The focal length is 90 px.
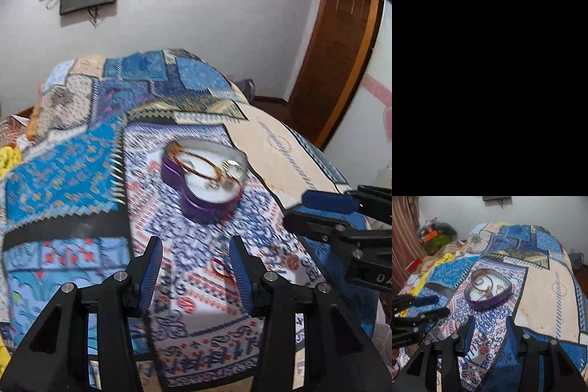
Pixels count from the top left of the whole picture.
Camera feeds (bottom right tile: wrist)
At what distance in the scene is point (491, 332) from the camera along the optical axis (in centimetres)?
15.5

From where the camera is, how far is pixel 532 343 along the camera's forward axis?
6.5 centimetres

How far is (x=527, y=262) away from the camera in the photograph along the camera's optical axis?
0.280 meters

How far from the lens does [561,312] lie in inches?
6.59

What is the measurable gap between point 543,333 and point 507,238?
62.8cm

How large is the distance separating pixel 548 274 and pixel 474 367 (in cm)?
30.5

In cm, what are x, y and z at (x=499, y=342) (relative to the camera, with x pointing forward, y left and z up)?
(13.8, -1.5, -7.9)

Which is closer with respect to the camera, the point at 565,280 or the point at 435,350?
the point at 435,350

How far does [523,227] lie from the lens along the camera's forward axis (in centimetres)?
59.7

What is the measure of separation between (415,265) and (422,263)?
0.672 ft

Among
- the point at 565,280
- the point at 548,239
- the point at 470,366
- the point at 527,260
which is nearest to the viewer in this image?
the point at 470,366

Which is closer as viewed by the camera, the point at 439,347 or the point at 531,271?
the point at 439,347

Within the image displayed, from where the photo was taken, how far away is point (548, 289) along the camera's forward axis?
8.34 inches

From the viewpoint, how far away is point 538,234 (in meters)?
0.537

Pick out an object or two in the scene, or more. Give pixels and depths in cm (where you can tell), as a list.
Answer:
- red-and-gold bracelet (483, 282)
- small ring (458, 324)
- purple heart-shaped jewelry box (491, 301): 17.9 cm
- patchwork bedspread (545, 280): 23.2 cm

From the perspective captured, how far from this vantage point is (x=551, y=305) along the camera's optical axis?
0.184m

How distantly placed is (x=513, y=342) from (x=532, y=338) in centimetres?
1.8

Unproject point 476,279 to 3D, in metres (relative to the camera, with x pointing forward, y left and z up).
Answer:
(0.221, 0.033, 0.034)
